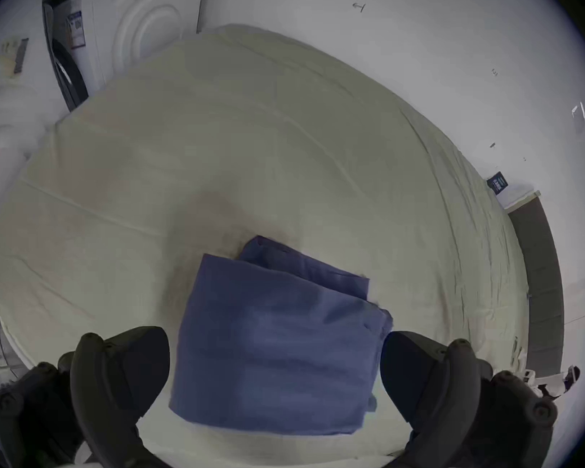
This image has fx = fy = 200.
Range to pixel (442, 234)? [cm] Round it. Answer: 37 centimeters
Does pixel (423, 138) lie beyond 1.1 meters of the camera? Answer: No
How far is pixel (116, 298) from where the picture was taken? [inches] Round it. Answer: 6 inches
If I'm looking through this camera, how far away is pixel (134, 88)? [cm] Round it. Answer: 23 centimeters
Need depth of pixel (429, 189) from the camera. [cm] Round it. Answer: 41 centimeters
